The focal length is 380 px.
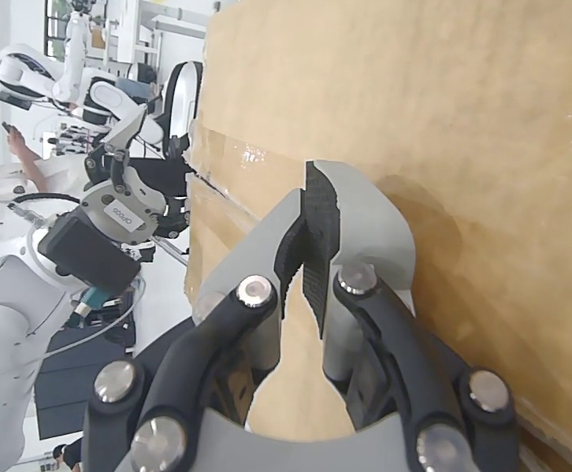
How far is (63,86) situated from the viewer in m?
1.812

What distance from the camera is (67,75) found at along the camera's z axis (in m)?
1.797

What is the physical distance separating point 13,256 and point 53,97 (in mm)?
1836

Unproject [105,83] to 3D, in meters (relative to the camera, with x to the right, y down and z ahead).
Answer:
(-1.015, -0.849, 2.052)

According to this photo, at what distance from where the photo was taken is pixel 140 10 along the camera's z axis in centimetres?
171.2

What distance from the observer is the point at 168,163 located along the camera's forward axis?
2.258 m

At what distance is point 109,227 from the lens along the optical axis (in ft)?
1.229

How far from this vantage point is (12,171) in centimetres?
189.4

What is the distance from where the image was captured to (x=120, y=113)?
2.136m

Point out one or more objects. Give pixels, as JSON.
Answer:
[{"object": "cardboard", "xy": [530, 103]}]

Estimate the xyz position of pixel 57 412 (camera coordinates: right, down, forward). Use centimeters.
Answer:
(-245.4, 187.8, 431.1)

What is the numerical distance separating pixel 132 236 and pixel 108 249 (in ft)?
0.291

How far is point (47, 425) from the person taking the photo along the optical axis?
425.7cm
